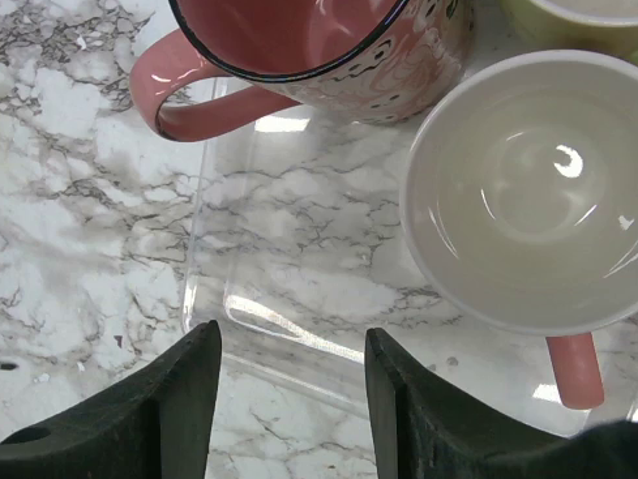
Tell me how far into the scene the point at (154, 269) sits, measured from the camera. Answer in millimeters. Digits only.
331
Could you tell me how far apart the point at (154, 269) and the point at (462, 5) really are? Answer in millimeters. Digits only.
235
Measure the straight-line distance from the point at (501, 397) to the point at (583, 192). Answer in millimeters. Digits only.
122
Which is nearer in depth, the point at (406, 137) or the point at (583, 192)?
point at (583, 192)
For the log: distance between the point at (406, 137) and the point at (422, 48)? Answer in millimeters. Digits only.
89
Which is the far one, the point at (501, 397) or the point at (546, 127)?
point at (501, 397)
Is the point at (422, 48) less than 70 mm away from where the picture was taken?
no
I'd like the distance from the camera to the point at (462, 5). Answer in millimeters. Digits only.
195
